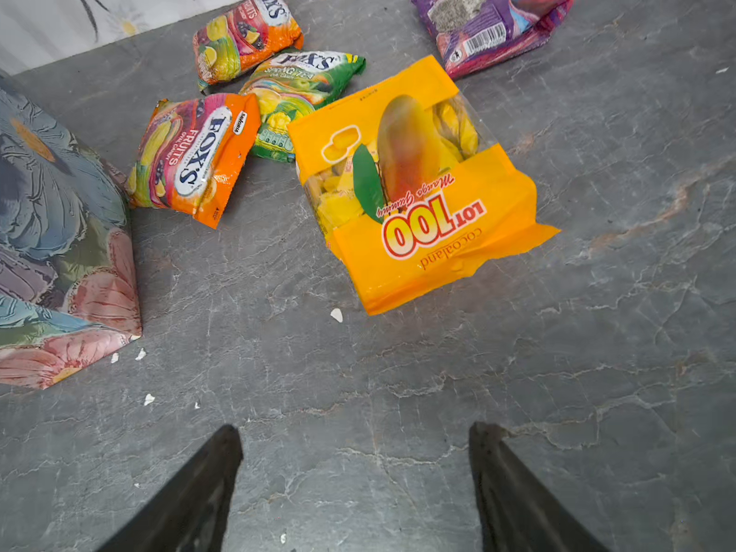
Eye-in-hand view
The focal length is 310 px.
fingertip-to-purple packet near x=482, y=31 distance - 34 cm.
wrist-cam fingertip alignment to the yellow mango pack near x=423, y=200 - Right: 5 cm / up: 3 cm.
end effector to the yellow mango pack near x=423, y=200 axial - 14 cm.
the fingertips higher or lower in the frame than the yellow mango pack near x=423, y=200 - Lower.
